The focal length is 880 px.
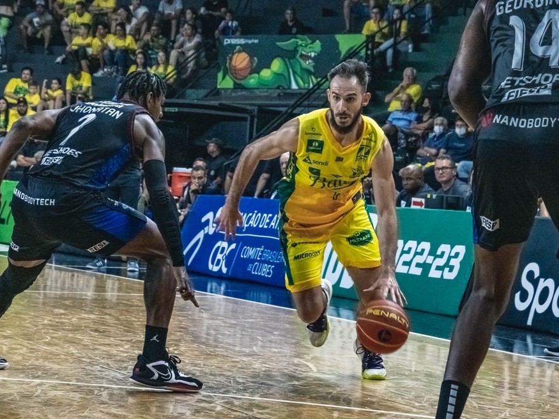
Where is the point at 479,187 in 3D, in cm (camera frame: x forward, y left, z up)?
(313, -71, 8)

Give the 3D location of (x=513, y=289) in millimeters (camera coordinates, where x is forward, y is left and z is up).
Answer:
(8576, -2281, -782)

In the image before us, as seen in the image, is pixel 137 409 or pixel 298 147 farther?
pixel 298 147

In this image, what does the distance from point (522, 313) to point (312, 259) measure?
3338 mm

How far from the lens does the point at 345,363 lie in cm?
613

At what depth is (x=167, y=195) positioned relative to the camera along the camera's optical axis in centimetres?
469

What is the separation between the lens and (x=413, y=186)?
1072cm

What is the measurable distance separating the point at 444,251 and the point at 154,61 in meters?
12.8

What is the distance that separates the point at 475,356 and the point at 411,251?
21.8ft

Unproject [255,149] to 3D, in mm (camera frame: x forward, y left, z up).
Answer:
(5682, 157, 387)

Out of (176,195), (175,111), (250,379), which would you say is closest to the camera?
(250,379)

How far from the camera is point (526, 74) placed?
3.05 metres

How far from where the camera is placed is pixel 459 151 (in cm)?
1238

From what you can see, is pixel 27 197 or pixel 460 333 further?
pixel 27 197

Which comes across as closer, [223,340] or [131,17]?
[223,340]

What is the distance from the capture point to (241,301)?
369 inches

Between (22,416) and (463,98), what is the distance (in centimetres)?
245

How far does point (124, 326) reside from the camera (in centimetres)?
700

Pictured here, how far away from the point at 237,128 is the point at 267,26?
10.3 feet

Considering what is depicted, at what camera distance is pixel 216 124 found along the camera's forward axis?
18848 millimetres

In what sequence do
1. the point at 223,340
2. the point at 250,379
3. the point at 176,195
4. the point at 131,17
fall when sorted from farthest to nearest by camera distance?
1. the point at 131,17
2. the point at 176,195
3. the point at 223,340
4. the point at 250,379

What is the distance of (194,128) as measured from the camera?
1887 cm

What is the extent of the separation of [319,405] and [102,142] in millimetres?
1872
